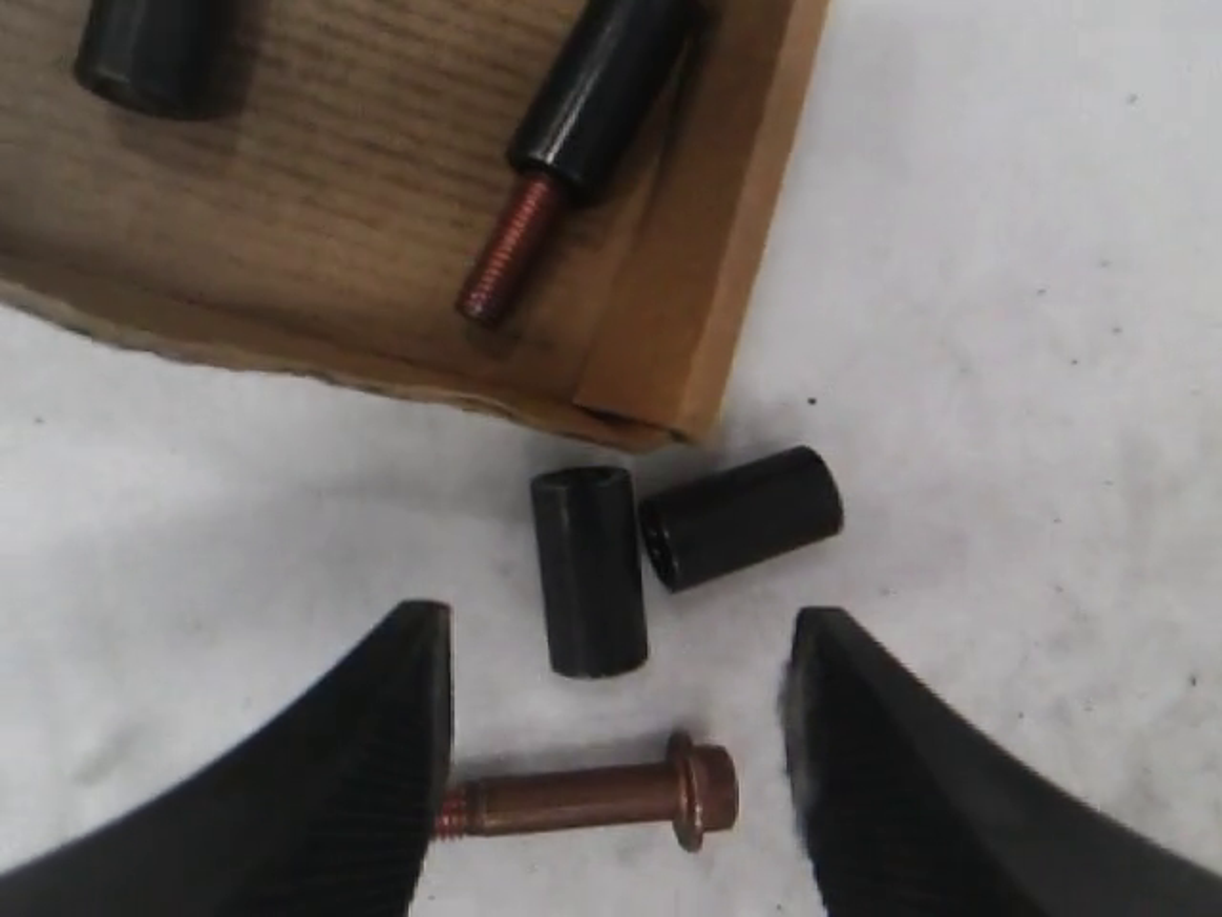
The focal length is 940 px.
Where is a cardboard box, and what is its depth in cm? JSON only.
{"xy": [298, 234], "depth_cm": 15.8}
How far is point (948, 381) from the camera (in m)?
0.19
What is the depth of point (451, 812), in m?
0.16
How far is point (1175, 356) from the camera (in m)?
0.21
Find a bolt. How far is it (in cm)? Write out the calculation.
Location: (690, 791)
Edge pixels: (475, 781), (738, 795)
Apparent size = sqrt((738 - 475)^2 + (795 - 781)^2) = 263 px
Physical size: about 4.7 cm
Depth = focal length * physical size / apparent size = 940 * 4.7 / 263 = 16.8 cm
